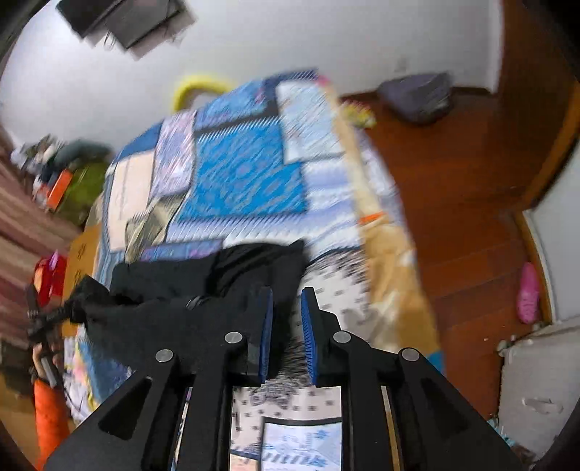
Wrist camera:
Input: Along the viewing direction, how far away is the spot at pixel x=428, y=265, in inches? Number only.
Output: 28.0
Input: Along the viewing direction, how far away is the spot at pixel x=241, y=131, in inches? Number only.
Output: 19.2
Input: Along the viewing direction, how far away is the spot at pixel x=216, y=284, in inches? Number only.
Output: 13.1
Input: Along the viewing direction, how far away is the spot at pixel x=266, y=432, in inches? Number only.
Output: 7.1
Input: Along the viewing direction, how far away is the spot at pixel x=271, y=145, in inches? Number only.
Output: 18.3
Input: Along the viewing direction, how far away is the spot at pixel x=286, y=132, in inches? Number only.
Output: 18.3
